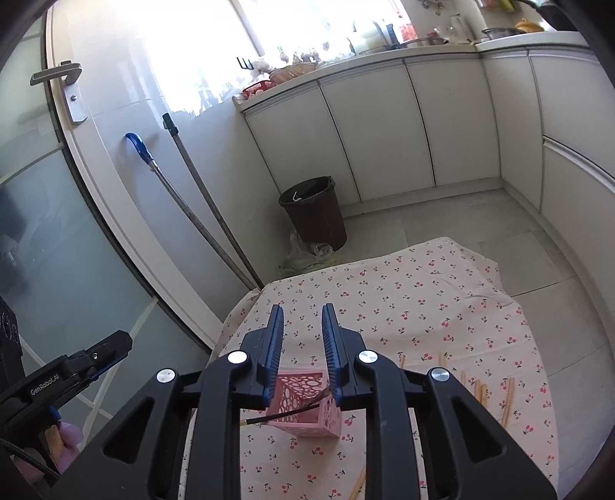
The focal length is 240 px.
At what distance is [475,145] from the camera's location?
820 mm

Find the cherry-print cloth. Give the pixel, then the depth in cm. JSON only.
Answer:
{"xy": [403, 308], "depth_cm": 38.6}

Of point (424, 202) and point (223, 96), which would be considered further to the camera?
point (424, 202)

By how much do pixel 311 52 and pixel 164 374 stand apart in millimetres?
1764

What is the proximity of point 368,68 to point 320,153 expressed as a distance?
475 millimetres

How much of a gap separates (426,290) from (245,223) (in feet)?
2.352

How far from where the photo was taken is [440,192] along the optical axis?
3.381 feet

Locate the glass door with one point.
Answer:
[57,231]

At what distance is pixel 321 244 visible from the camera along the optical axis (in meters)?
1.011

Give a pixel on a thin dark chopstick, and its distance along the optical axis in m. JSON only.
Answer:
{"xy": [284, 414], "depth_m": 0.239}

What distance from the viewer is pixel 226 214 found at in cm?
81.5

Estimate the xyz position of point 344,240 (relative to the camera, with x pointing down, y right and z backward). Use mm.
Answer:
(-64, 193, -1097)

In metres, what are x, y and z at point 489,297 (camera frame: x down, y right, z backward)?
(0.075, 0.327, -0.317)

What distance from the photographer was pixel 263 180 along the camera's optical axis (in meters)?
1.095

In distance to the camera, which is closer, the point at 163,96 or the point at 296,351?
the point at 296,351

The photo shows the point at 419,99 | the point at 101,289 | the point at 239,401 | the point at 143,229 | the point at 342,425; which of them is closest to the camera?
the point at 239,401

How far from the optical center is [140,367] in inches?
12.54

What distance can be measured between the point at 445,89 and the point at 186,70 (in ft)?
3.562

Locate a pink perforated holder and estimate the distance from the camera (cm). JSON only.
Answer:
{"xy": [310, 417], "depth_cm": 29.1}

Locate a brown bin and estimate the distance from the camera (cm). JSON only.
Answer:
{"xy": [313, 215], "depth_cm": 95.8}

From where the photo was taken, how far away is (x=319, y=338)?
0.411 metres

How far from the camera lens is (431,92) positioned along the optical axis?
0.740 metres
